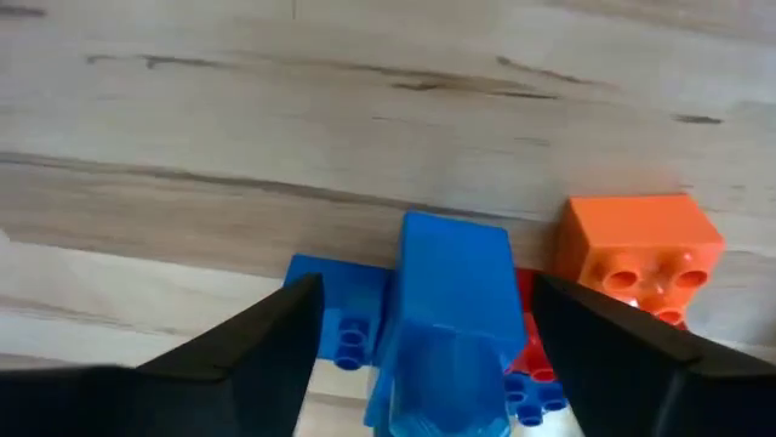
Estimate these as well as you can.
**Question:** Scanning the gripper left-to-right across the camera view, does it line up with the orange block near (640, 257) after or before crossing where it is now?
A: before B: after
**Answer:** B

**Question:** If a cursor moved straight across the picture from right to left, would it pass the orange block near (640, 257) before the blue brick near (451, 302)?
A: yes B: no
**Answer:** A

